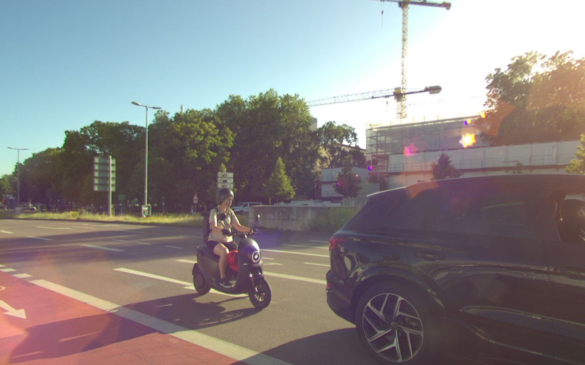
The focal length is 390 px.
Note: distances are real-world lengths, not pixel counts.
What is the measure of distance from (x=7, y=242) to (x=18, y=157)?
41072mm

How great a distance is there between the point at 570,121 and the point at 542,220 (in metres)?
68.6

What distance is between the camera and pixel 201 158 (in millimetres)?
61794

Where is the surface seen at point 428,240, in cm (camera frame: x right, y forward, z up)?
(109, 308, -46)

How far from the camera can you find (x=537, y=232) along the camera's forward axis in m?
2.63

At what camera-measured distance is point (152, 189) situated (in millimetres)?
59381

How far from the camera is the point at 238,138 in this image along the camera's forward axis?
79.8 metres

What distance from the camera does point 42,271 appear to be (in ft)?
28.3

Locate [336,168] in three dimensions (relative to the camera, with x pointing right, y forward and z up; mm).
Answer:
(8117, 72363, 2451)

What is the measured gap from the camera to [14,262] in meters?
10.1

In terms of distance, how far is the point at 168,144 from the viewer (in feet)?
222

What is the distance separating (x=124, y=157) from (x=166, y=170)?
23420 mm

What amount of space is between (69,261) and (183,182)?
52.7m

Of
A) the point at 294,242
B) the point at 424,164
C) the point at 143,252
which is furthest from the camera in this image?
the point at 424,164

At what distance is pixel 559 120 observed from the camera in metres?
54.4

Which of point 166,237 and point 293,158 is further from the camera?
point 293,158

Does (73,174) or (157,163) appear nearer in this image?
(157,163)

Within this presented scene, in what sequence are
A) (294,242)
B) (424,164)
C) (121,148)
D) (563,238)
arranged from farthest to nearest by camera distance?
1. (121,148)
2. (424,164)
3. (294,242)
4. (563,238)

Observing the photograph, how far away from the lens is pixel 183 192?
61.0 meters

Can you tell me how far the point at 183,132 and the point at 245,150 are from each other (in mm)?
13215

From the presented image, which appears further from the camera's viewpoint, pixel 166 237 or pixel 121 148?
pixel 121 148

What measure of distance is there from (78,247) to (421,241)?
524 inches

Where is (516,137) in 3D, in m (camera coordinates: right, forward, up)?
(30.13, 52.08, 5.90)
